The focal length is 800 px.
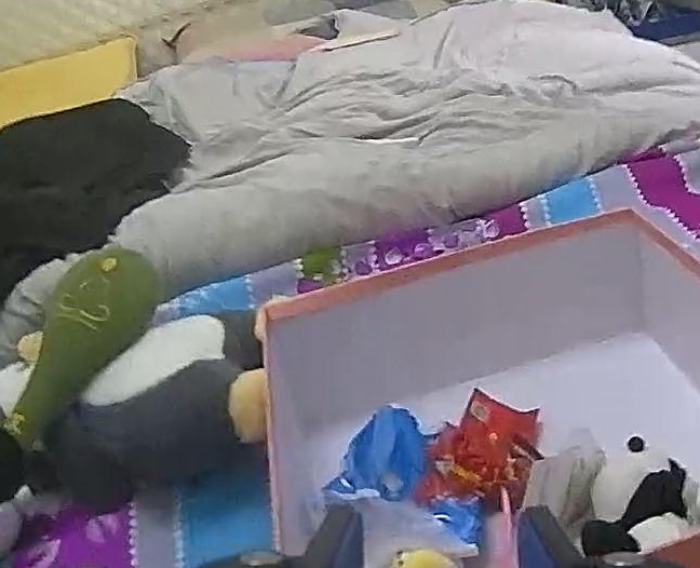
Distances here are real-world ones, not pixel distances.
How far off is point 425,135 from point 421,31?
43.4 cm

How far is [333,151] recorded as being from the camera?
0.95 metres

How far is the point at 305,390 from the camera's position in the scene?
25.55 inches

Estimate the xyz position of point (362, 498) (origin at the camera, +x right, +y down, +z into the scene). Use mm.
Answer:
(6, 128, 469)

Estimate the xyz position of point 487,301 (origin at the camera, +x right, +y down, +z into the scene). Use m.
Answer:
(0.111, 0.014, 0.641)

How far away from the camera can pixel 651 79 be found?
3.806 feet

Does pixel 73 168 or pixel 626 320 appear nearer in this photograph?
pixel 626 320

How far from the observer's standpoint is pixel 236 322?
0.68 meters

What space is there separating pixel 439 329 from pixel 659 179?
41.8 cm

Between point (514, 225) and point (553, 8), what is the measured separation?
818 millimetres

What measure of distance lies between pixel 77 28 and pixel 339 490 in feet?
6.04

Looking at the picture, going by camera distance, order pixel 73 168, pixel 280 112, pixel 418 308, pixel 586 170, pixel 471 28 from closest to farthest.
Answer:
pixel 418 308, pixel 586 170, pixel 73 168, pixel 280 112, pixel 471 28

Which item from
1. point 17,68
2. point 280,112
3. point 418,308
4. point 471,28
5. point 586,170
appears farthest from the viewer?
point 17,68

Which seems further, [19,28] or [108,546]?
[19,28]

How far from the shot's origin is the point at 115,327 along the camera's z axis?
634 mm

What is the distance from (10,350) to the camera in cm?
83.5

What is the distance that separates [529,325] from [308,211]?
0.31 meters

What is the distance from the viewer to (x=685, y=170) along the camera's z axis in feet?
2.98

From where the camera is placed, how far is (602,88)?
3.758ft

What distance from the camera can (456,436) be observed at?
1.822 ft

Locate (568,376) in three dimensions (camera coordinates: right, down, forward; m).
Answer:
(0.179, 0.075, 0.641)

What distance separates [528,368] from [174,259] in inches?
16.05

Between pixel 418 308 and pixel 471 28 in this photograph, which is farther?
pixel 471 28
